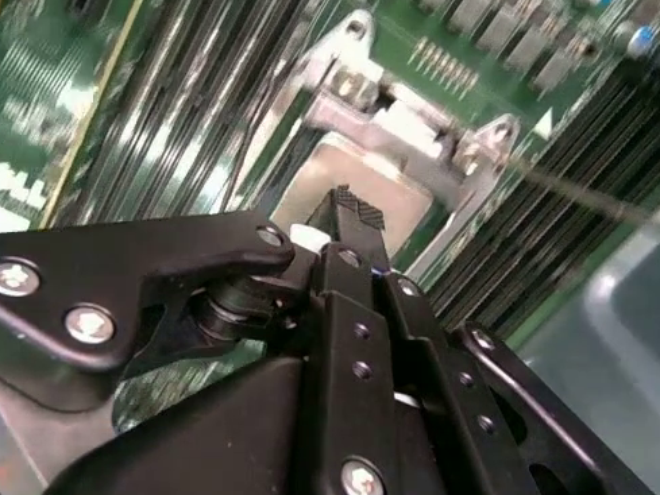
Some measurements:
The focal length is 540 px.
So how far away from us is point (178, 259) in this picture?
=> 3.7 inches
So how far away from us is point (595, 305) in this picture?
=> 7.5 inches
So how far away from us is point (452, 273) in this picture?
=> 7.5 inches
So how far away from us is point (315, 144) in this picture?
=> 6.4 inches
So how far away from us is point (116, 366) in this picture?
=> 2.7 inches
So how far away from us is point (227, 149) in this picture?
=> 6.5 inches
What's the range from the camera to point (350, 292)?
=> 4.5 inches
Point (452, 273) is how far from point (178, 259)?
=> 4.8 inches
